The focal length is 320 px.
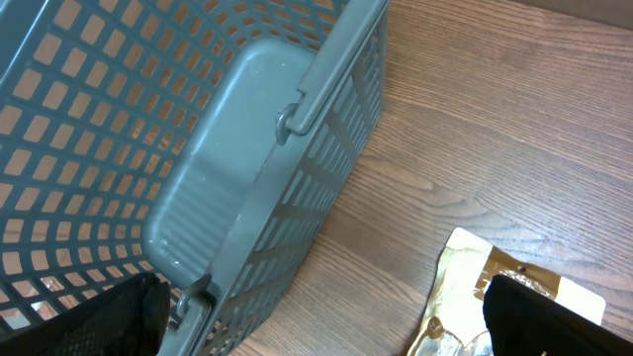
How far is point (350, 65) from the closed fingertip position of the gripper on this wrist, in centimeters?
11.4

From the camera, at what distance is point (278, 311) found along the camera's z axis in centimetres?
41.8

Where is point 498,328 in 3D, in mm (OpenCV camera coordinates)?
(49, 41, 86)

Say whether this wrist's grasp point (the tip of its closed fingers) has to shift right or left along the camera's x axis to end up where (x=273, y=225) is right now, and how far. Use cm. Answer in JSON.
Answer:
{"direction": "left", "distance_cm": 2.9}

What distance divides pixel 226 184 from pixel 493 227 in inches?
13.55

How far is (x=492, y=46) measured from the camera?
39.9 cm

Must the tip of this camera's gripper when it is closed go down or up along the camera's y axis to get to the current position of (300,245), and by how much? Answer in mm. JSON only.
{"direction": "down", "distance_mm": 36}

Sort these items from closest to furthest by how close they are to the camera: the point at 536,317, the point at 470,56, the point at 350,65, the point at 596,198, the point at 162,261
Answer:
the point at 536,317 → the point at 350,65 → the point at 596,198 → the point at 470,56 → the point at 162,261

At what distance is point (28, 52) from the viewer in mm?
259

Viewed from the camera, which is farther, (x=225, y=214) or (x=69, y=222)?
(x=225, y=214)

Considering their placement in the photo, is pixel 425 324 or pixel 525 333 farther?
pixel 425 324

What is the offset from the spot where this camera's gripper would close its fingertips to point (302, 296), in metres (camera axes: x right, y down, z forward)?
(-0.020, 0.117, 0.318)

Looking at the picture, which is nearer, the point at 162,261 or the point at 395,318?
the point at 395,318

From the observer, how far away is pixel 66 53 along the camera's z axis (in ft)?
0.91

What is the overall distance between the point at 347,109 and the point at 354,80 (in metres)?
0.03

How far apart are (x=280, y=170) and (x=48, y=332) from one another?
0.345ft

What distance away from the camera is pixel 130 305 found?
80mm

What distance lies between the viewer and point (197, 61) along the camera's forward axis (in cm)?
40.5

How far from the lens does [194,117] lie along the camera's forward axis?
0.45 m

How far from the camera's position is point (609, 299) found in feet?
1.06

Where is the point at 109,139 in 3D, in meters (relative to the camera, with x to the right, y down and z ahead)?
(-0.234, -0.044, 0.357)

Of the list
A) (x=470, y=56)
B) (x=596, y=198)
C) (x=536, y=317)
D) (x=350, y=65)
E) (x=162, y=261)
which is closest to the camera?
(x=536, y=317)

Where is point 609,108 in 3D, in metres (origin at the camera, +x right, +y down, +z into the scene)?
(0.323, -0.078, 0.352)

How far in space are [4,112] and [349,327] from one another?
1.323 ft

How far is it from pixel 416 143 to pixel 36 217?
428mm

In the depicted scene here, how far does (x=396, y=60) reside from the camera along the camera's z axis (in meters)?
0.43

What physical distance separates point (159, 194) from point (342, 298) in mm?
296
